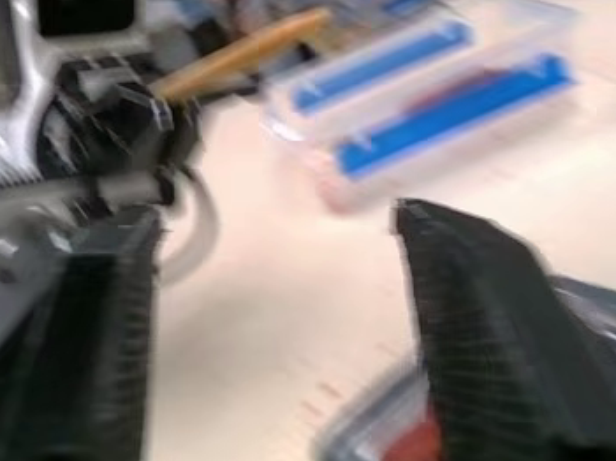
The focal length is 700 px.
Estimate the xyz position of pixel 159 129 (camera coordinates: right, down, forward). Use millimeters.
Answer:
(-54, -37, 249)

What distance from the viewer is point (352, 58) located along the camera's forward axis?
22.01 inches

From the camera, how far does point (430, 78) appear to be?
44.0cm

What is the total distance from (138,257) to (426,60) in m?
0.515

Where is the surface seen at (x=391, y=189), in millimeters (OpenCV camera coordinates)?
(56, -29, 481)

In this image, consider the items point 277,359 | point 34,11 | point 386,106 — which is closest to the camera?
point 34,11

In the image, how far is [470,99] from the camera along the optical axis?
44.4 cm

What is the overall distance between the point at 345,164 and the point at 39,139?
0.736 ft

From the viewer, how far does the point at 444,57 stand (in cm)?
56.3

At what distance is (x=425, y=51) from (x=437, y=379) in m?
0.507

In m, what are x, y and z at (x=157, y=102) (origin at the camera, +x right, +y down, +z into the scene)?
(-0.055, -0.046, 0.246)

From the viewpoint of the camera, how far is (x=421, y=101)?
0.442 m

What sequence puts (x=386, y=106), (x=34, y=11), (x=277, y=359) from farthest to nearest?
(x=386, y=106) > (x=277, y=359) > (x=34, y=11)

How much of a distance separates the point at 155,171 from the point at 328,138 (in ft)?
0.658

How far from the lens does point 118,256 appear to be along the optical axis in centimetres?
7.7

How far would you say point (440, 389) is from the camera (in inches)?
3.34

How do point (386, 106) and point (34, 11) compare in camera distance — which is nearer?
point (34, 11)

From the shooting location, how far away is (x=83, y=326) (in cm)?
6.6

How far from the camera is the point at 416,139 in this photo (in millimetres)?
441

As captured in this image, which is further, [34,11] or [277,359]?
[277,359]

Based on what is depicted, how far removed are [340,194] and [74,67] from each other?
11.34 inches

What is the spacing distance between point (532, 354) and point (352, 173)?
376mm
